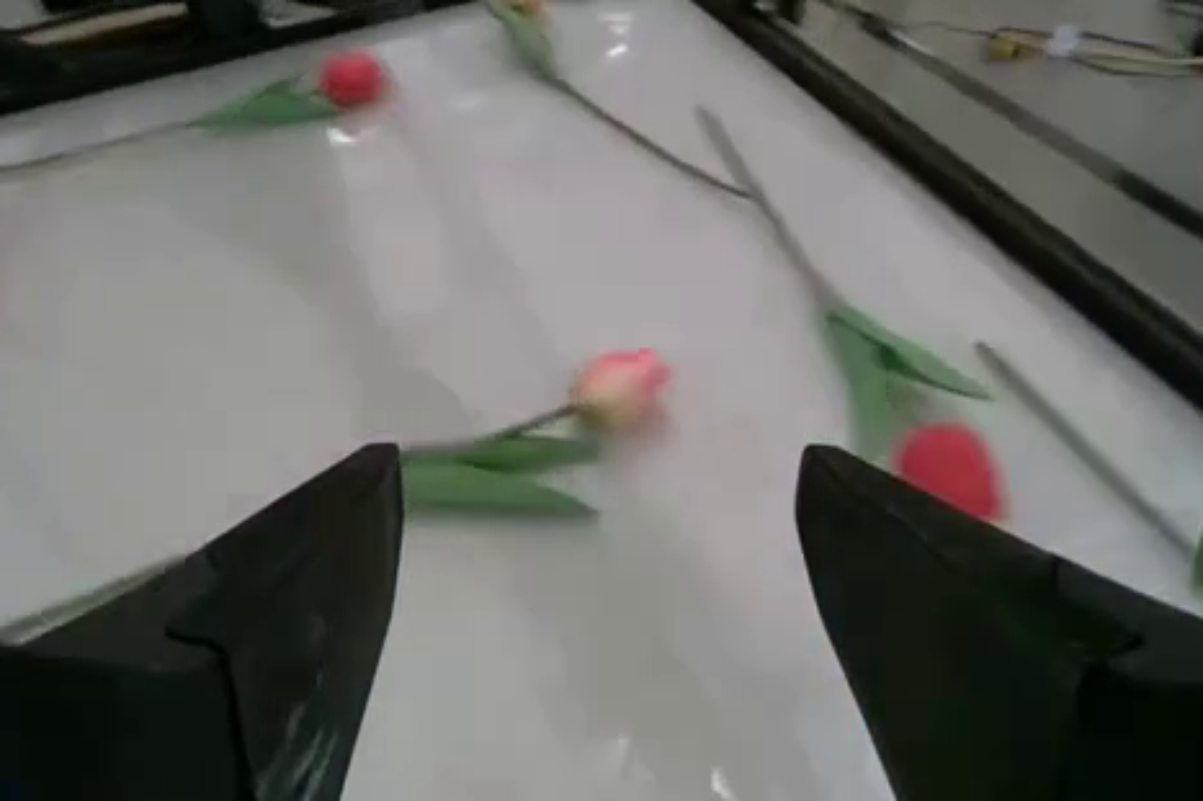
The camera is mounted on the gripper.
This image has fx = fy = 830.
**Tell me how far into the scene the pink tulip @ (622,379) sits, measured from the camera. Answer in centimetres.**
36.6 cm

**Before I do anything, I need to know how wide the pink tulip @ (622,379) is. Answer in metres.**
0.044 m

